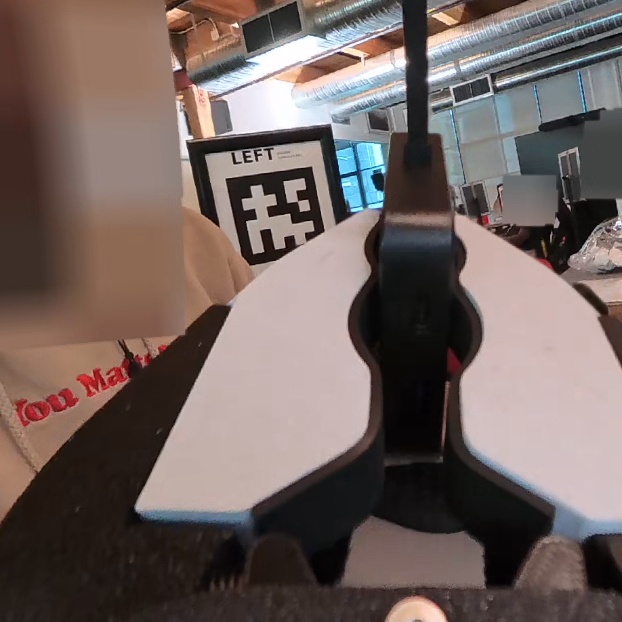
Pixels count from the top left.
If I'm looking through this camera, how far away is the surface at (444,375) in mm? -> 103 millimeters
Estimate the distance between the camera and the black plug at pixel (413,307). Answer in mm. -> 97 millimeters
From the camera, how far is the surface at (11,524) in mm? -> 73 millimeters
